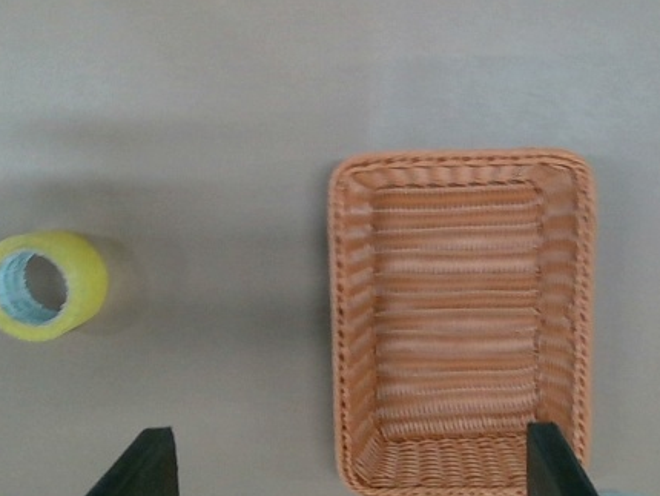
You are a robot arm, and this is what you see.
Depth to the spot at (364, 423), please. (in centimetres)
63.1 centimetres
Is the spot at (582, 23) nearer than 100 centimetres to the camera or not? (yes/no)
Yes
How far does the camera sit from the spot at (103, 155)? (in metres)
0.650 metres
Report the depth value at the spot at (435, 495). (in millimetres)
592 millimetres
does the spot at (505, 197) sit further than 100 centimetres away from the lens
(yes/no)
No
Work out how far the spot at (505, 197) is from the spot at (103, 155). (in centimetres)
42.4 centimetres
